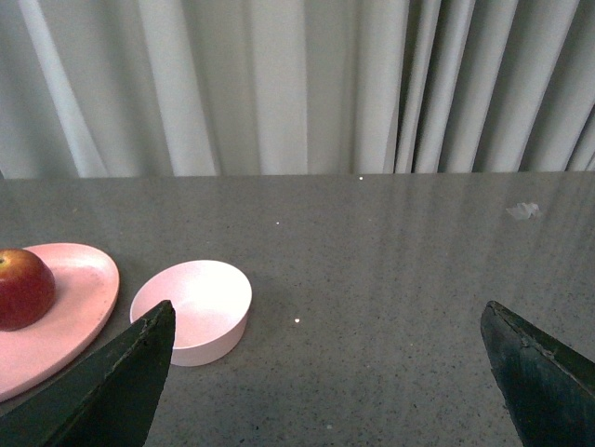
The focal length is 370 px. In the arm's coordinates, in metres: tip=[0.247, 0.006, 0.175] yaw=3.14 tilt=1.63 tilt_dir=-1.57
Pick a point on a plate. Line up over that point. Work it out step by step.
Plate: pixel (38, 349)
Spot straight below the gripper: below the picture
Offset right in the picture ≈ -0.277 m
Offset up in the picture ≈ 0.196 m
Picture right, in the arm's axes = (cos(yaw), sin(yaw)) = (cos(3.14), sin(3.14)) = (-1.000, 0.002)
Picture up, in the arm's axes = (-sin(yaw), cos(yaw)) = (-0.002, -1.000)
Move = offset right · picture right + offset up · picture up = -0.277 · (-1.000, 0.002) + 0.196 · (-0.002, -1.000) = (0.277, -0.197) m
Target = tip + move = (0.247, 0.006) + (0.277, -0.197) = (0.524, -0.191) m
Distance to move = √(0.277² + (-0.197)²) = 0.340 m
Lined up before moving (within 0.02 m)? 0.340 ≥ 0.02, so no
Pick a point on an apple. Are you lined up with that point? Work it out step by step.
Apple: pixel (28, 283)
Spot straight below the gripper: below the picture
Offset right in the picture ≈ -0.299 m
Offset up in the picture ≈ 0.241 m
Picture right, in the arm's axes = (cos(yaw), sin(yaw)) = (cos(3.14), sin(3.14)) = (-1.000, 0.002)
Picture up, in the arm's axes = (-sin(yaw), cos(yaw)) = (-0.002, -1.000)
Move = offset right · picture right + offset up · picture up = -0.299 · (-1.000, 0.002) + 0.241 · (-0.002, -1.000) = (0.299, -0.242) m
Target = tip + move = (0.247, 0.006) + (0.299, -0.242) = (0.546, -0.236) m
Distance to move = √(0.299² + (-0.242)²) = 0.385 m
Lined up (within 0.02 m)? 0.385 ≥ 0.02, so no
